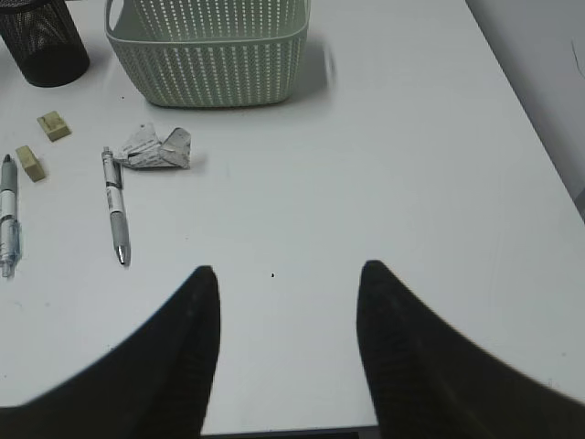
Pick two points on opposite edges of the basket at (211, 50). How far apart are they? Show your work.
True size ≈ 18.4 cm
Edge pixels: (116, 54), (301, 54)
Apparent size = 301 − 116 = 185 px
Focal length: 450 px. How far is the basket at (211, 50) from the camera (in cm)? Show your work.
Depth = focal length × true size ÷ apparent size = 450 × 18.4 ÷ 185 = 44.8 cm
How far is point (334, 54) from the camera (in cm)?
56.3
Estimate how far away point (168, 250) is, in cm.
38.9
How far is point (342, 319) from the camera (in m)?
0.346
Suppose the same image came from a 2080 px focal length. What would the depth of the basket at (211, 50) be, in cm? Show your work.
Depth = focal length × true size ÷ apparent size = 2080 × 18.4 ÷ 185 = 206.9 cm
